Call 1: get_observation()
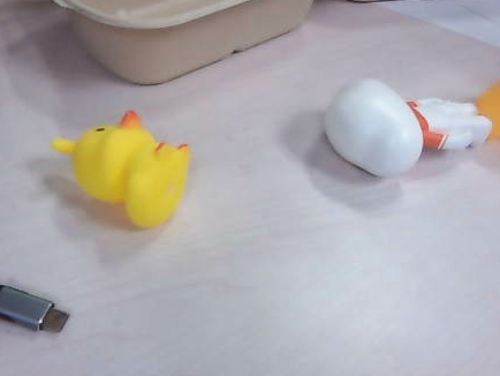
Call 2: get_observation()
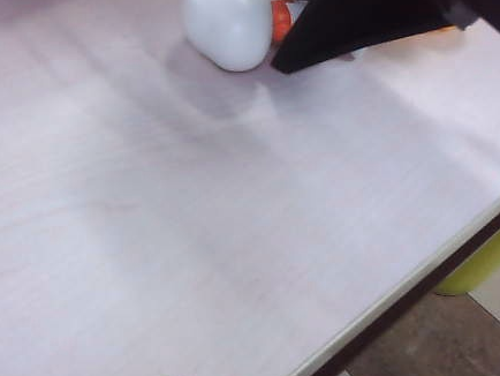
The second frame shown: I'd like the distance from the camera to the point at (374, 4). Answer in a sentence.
The depth is 204 millimetres.

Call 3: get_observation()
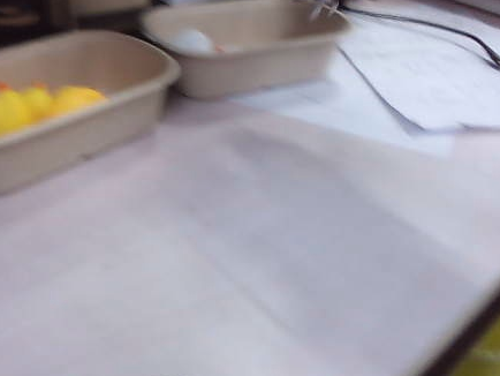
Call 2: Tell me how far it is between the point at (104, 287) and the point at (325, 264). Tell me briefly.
76 millimetres or so.

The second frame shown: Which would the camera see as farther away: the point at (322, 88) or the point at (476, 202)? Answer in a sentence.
It's the point at (322, 88).

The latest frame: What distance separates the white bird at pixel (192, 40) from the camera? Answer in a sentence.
The white bird at pixel (192, 40) sits about 448 millimetres away.

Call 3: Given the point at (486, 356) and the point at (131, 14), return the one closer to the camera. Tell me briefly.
Should be the point at (131, 14).

